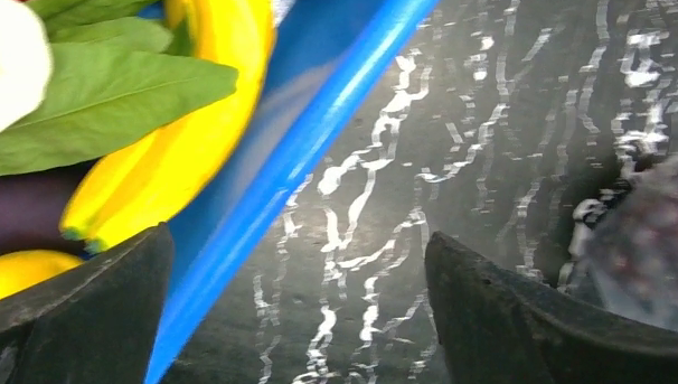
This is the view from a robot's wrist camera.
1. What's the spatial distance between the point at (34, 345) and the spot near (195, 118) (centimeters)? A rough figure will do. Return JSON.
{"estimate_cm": 17}
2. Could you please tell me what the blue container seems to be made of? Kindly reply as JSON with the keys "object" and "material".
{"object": "blue container", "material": "plastic"}
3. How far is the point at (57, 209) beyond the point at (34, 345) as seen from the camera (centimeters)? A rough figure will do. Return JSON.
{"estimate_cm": 17}
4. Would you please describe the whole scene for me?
A blue container holding yellow and dark purple items, green leaves and something white sits at the left, on a black surface with white marble-like veins. Two dark gripper fingers reach in from the lower corners, and a dark, shiny object is partly visible at the right edge.
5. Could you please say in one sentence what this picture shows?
The picture shows a gripper's two dark fingers over a black, white-veined surface, with a blue container of colourful produce-like items on the left and a dark, shiny object on the right.
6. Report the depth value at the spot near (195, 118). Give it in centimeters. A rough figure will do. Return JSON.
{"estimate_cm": 23}
